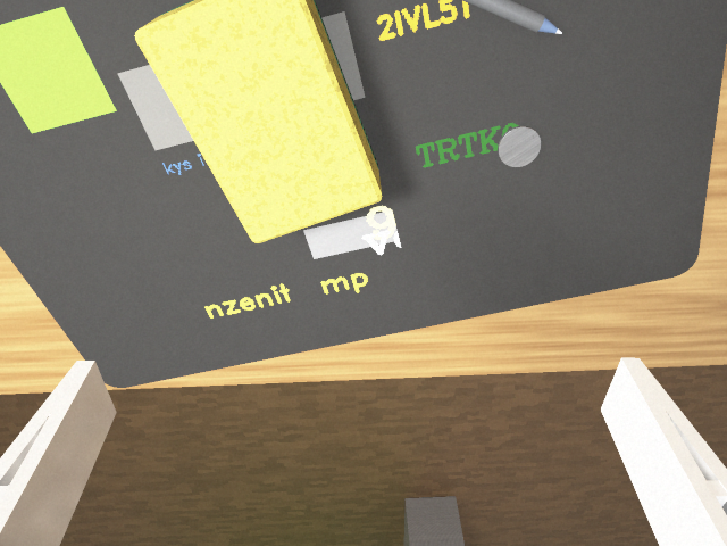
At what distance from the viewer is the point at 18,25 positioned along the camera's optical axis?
229mm

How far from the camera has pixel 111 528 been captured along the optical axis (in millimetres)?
1619

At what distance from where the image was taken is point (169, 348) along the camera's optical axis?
33.5cm

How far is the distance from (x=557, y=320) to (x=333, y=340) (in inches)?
5.44

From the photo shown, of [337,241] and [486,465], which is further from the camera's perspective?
[486,465]

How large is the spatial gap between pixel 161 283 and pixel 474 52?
0.669 ft

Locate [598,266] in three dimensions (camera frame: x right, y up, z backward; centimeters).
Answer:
(13.3, 0.4, -30.8)

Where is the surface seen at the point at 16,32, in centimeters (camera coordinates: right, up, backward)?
(-14.7, 10.2, -23.1)

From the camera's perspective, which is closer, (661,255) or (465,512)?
(661,255)

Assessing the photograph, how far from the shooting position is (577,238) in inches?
11.70

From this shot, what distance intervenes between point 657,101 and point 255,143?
0.614 feet

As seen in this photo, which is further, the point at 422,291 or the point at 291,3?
the point at 422,291

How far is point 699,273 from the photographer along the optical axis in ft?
1.04

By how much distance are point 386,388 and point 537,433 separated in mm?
440

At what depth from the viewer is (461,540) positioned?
1460 mm

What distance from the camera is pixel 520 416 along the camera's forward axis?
138.4cm

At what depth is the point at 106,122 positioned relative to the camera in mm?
253
